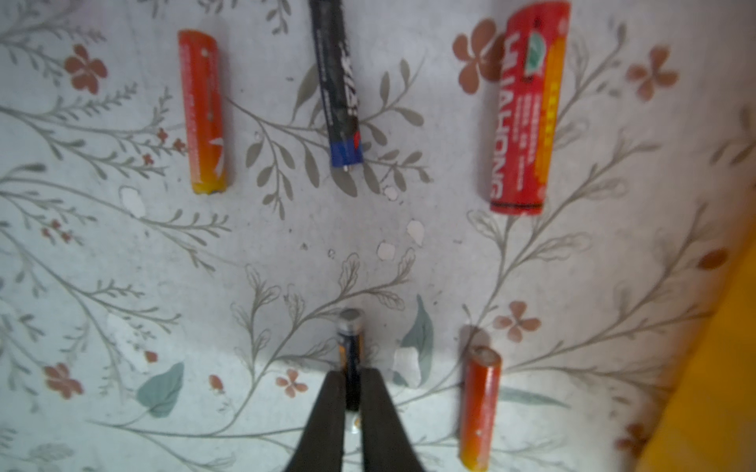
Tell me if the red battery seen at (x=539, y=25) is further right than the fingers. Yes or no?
yes
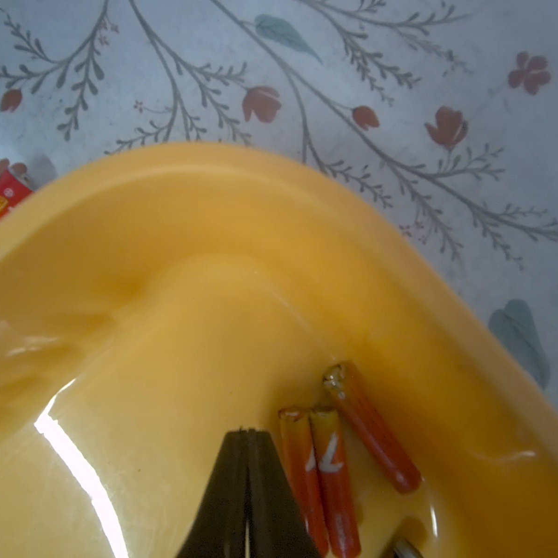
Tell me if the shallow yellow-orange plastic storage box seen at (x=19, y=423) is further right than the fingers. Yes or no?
no
